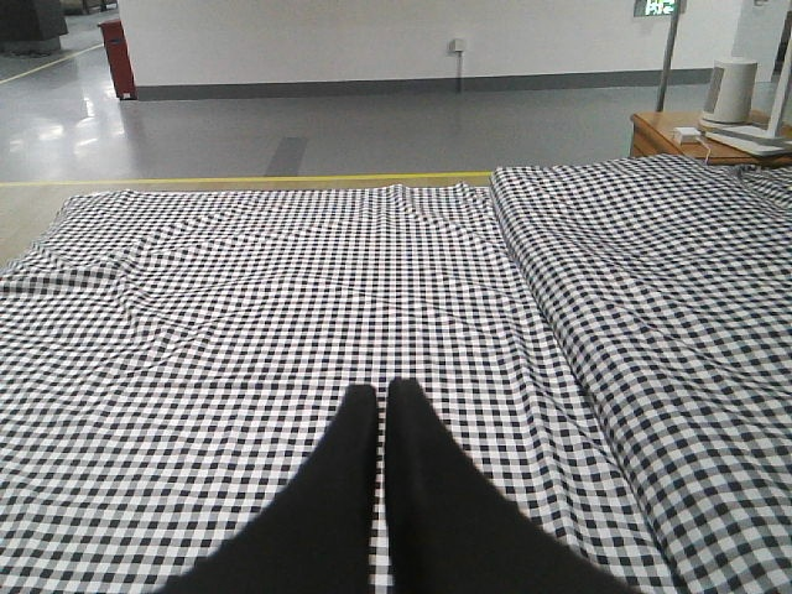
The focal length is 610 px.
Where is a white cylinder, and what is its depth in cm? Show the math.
Location: (727, 105)
Endpoints: (724, 122), (735, 58)
Apparent span = sqrt((735 - 724)^2 + (122 - 58)^2) = 65 px
True span ≈ 18.1 cm
Distance = focal length * true span / apparent span = 610 * 18.1 / 65 = 169.9 cm
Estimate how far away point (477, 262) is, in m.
1.129
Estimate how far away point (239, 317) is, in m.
0.986
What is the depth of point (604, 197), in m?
1.207
